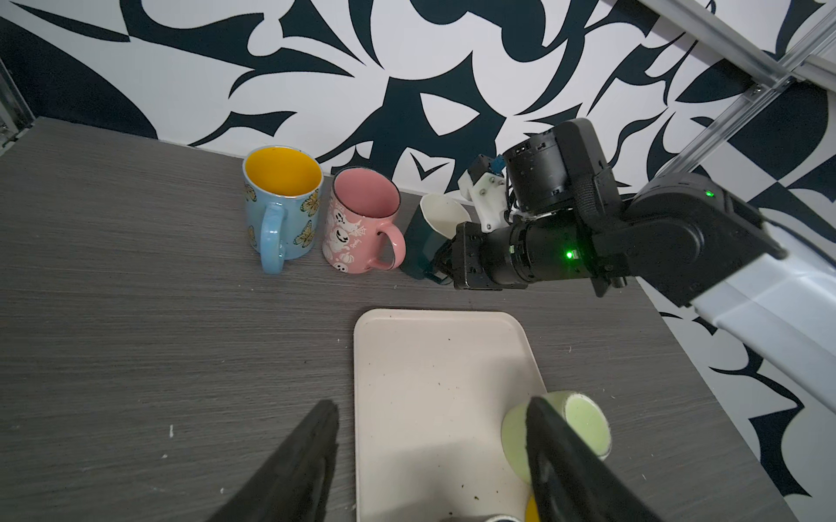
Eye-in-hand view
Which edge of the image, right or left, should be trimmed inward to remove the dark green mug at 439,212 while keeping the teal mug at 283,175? Right
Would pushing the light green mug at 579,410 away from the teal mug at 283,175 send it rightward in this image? Yes
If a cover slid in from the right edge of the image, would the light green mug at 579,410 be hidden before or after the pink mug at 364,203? Before
